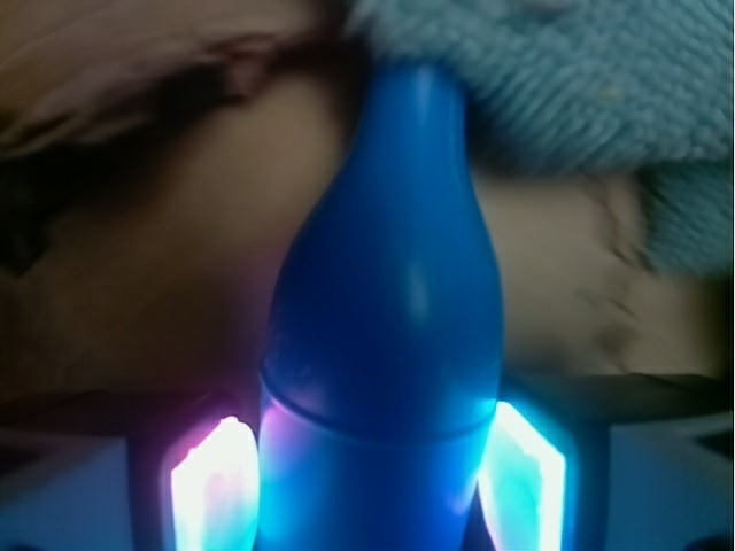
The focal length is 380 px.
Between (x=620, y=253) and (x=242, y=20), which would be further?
(x=620, y=253)

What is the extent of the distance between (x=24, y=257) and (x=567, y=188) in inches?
4.48

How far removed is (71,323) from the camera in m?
0.08

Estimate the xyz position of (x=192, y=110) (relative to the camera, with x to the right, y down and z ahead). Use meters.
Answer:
(-0.030, -0.032, 0.070)

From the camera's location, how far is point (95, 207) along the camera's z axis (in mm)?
73

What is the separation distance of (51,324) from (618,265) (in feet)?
0.41

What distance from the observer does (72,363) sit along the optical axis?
78mm

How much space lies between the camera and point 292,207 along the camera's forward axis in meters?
0.08

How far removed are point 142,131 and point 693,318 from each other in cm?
13.3

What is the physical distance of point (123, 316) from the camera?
3.07 inches

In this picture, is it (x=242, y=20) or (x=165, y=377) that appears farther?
(x=165, y=377)

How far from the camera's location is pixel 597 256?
0.08 metres

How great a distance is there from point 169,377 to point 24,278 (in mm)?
36

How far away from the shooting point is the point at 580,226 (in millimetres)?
80

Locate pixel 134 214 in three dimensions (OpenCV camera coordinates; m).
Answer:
(-0.043, -0.013, 0.074)

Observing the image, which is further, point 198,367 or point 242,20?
point 198,367

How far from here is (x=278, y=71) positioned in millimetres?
69

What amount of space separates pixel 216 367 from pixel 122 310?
0.02 m

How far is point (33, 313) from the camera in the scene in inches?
2.95

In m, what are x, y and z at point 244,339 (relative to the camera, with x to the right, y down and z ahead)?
(-0.023, 0.013, 0.082)

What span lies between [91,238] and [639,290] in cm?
12.2
